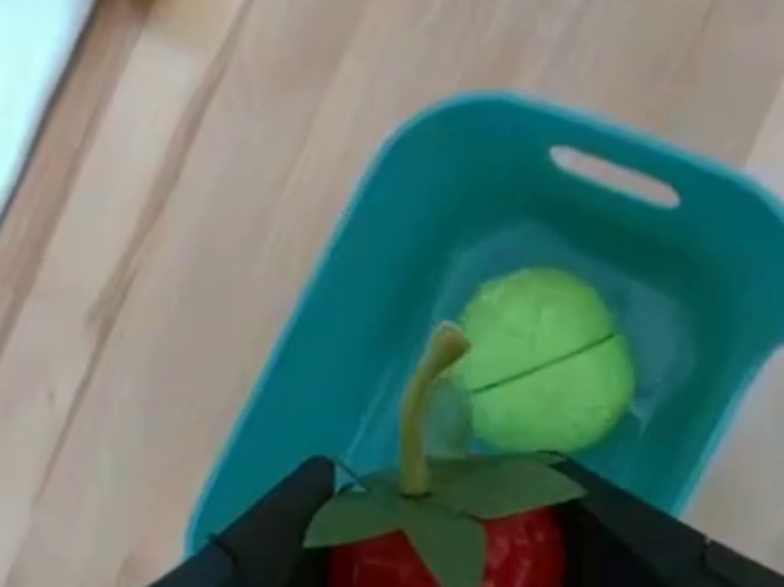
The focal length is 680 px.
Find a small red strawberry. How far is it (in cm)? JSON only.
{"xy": [441, 529], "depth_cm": 8.3}
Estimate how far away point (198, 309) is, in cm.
25.3
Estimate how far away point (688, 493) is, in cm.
15.7
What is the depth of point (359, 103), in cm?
24.4
